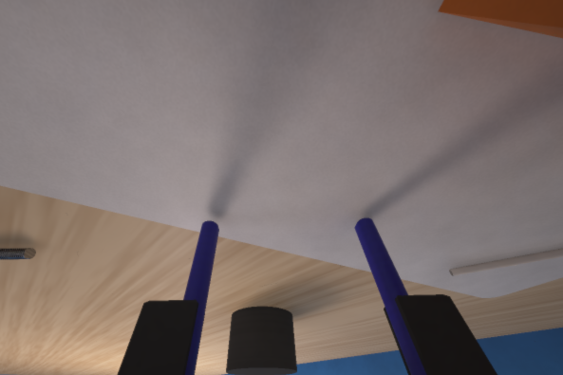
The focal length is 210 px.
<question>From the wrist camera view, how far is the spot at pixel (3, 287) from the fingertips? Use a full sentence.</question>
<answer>The Euclidean distance from the gripper fingertips to the spot at pixel (3, 287) is 8.5in.</answer>
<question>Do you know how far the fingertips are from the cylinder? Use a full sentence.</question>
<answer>The straight-line distance between the gripper tips and the cylinder is 4.8in.</answer>
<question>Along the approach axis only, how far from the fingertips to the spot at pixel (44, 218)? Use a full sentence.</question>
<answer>Measured along the approach axis, the fingertips are short of the spot at pixel (44, 218) by 0.2in.</answer>
